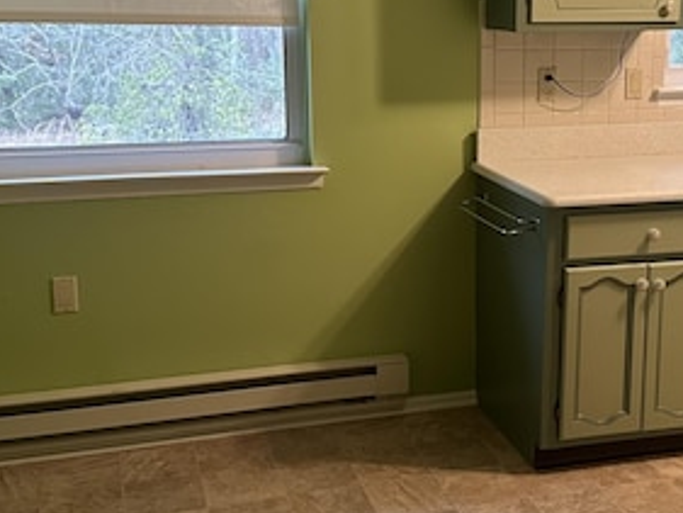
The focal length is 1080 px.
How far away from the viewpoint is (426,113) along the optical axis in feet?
11.7

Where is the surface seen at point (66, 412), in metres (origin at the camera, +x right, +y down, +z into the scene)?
(-0.85, 0.48, 3.49)

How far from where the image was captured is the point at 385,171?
3585 millimetres

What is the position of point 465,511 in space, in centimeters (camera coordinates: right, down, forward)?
(36, 73, 309)

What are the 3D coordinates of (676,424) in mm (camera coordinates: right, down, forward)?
(1052, 526, 3322)

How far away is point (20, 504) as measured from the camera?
128 inches

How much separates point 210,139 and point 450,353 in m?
1.11

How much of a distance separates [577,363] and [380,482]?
693mm

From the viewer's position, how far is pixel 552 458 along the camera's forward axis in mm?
3303

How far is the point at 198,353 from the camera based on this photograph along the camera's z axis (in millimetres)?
3598

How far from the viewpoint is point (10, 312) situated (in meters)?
3.44

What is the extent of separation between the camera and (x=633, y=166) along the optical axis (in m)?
3.51

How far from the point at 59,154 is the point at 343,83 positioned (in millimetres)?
911

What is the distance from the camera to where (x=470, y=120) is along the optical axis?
11.8 ft

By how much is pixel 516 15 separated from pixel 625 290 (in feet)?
2.98

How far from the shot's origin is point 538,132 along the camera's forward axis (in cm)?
364

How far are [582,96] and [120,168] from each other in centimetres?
155

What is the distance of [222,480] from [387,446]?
54 cm
